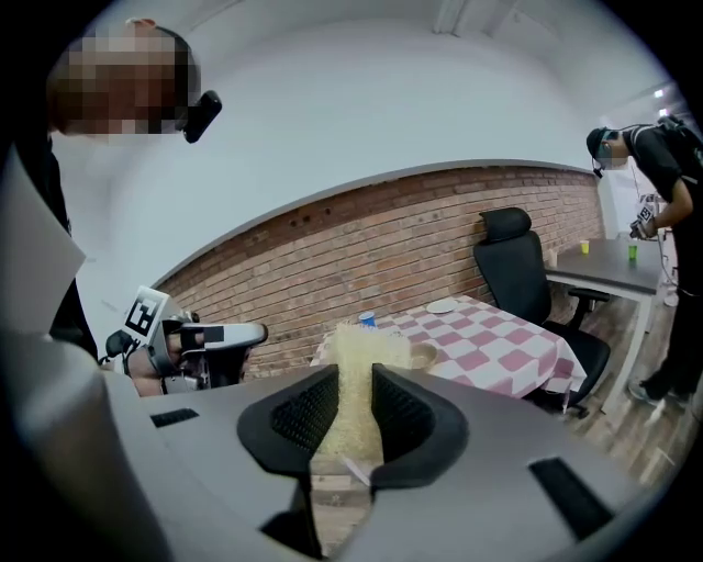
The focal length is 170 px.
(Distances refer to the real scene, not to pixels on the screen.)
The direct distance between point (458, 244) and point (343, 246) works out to 66.3 cm.
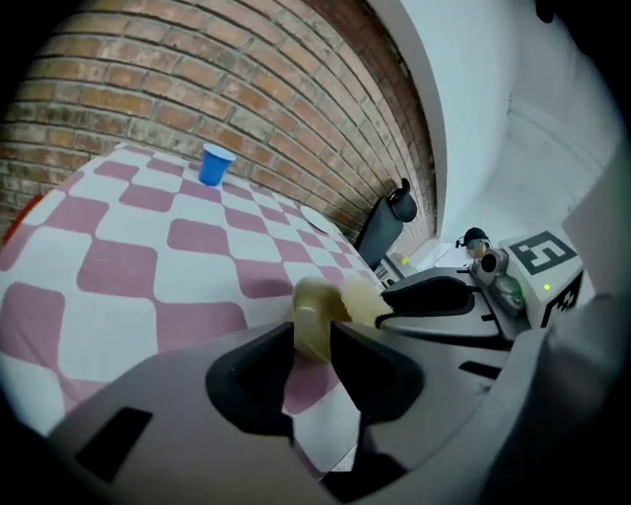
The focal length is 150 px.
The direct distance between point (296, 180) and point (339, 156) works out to 19.9 cm.
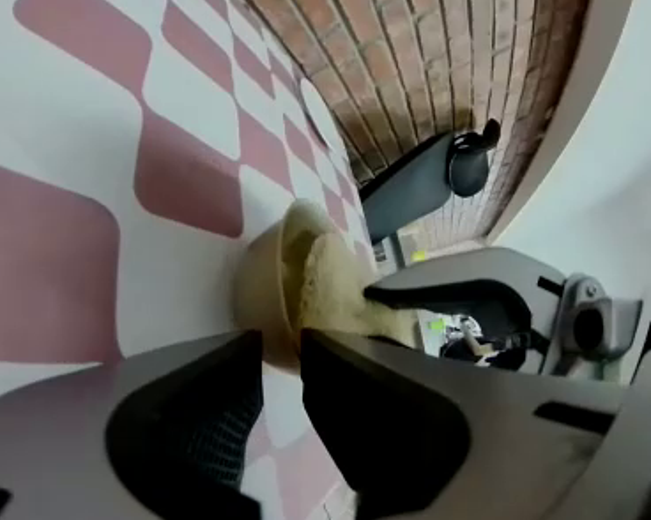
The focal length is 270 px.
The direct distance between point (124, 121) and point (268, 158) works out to 15.5 cm.
